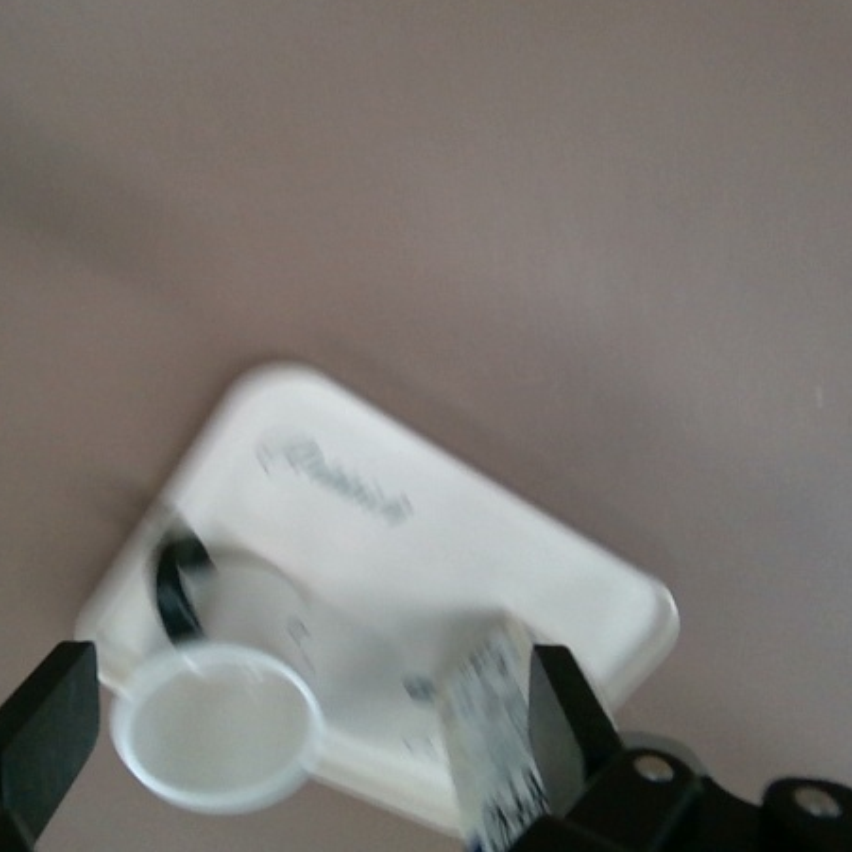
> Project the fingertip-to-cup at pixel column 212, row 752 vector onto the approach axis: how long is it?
18.3cm.
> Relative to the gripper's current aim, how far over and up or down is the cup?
6.2cm left / 12.4cm down.
